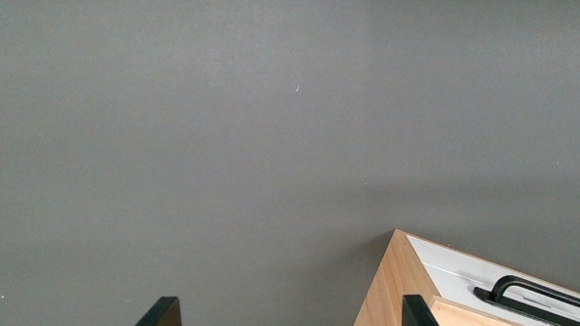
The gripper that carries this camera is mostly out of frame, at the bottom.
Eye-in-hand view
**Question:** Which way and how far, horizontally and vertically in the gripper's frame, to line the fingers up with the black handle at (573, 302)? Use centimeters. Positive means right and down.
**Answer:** [31.0, 10.8]

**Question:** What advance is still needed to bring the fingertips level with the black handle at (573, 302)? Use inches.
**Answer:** 10.5

